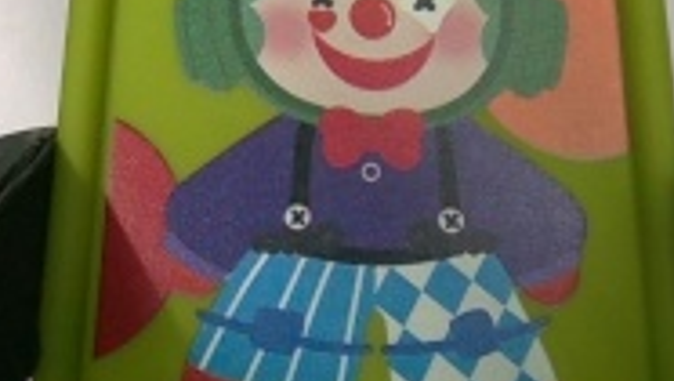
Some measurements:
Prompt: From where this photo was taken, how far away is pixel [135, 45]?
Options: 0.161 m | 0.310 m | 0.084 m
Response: 0.084 m

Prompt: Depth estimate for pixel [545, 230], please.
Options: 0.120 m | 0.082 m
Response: 0.082 m

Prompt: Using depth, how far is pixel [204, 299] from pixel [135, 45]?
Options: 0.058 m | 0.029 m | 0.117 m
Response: 0.029 m

